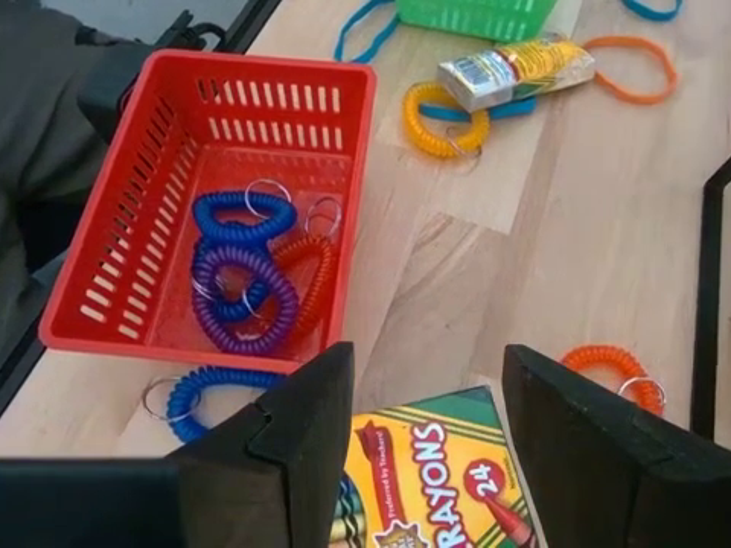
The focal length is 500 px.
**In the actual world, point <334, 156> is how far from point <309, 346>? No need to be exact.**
11 cm.

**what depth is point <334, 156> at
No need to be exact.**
28 cm.

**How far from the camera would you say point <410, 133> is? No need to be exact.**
29 cm.

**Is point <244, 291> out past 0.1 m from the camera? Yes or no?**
Yes.

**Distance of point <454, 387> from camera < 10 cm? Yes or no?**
No.

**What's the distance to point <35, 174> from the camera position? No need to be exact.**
58 cm.

